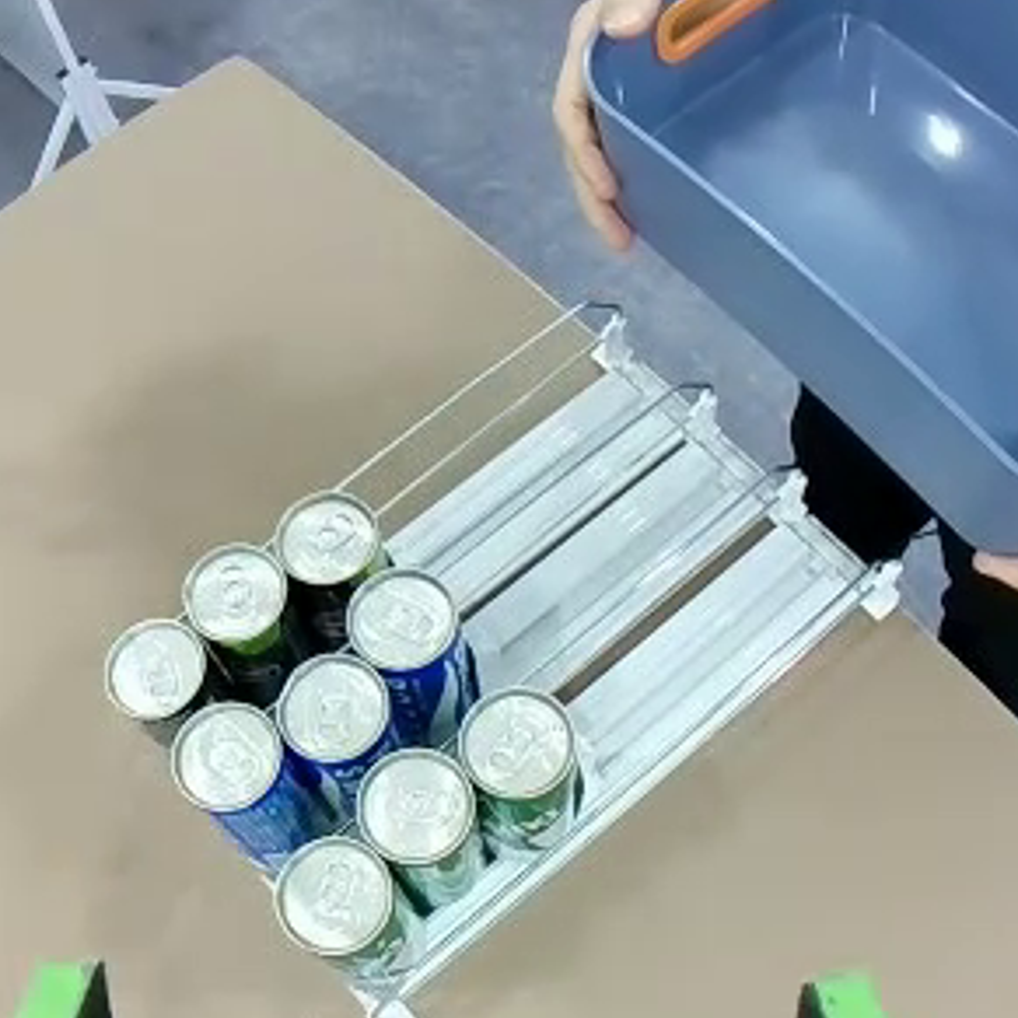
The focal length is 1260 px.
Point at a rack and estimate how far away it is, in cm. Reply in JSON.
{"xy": [638, 575], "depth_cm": 71.9}
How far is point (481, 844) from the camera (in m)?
0.633
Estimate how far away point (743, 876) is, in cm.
65.5
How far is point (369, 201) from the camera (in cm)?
85.4
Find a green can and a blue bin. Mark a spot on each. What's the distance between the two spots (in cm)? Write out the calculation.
Green can: pixel (522, 757), depth ≈ 54.8 cm
Blue bin: pixel (911, 173), depth ≈ 53.7 cm
Difference in the image plane ≈ 32.9 cm
Depth difference = 54.8 - 53.7 = 1.1 cm
Distance = sqrt(difference in the image plane^2 + depth difference^2) = sqrt(32.9^2 + 1.1^2) = 32.9 cm
